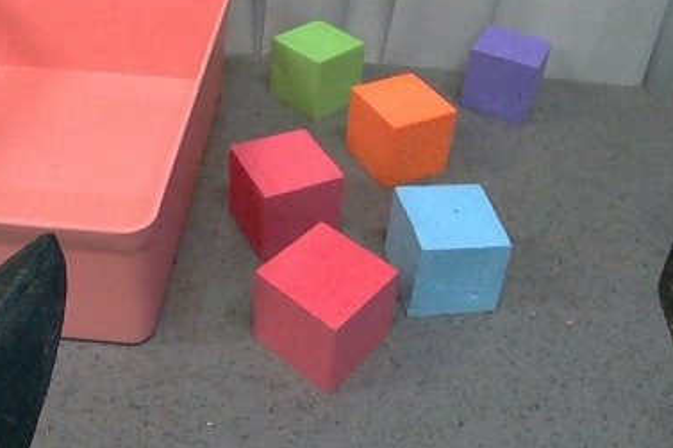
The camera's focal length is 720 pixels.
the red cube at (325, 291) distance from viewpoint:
395 mm
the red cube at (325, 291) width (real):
84 mm
